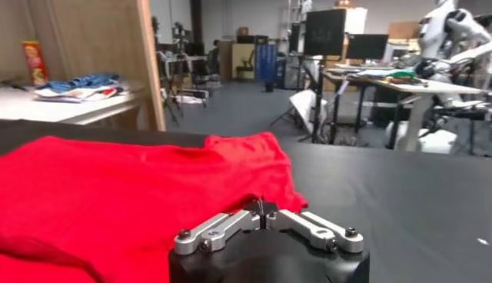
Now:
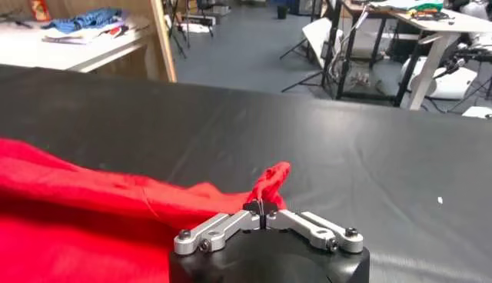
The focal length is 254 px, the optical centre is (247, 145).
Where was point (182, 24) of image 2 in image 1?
[177, 97]
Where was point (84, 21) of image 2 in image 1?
[80, 81]
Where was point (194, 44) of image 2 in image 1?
[188, 113]
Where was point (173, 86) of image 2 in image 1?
[162, 134]
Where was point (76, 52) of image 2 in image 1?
[67, 109]
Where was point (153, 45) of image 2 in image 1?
[146, 108]
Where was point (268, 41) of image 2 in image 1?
[258, 110]
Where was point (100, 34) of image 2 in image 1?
[94, 93]
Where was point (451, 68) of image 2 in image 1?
[433, 128]
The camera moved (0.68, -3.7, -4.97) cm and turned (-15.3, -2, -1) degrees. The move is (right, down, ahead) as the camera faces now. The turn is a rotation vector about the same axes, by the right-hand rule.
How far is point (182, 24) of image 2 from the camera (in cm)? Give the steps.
Same point in image 1: (177, 97)
Lens distortion: small
Without the rotation = (177, 97) rotated by (15.3, 2, 1) degrees = (182, 21)
Parallax in y = 21 - 24 = -3 px, too small to triangulate
Depth ≈ 423.7 cm
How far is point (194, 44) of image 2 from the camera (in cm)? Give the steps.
Same point in image 1: (188, 113)
Lens distortion: small
Without the rotation = (188, 113) rotated by (15.3, 2, 1) degrees = (195, 39)
Parallax in y = 39 - 44 = -5 px, too small to triangulate
Depth ≈ 370.9 cm
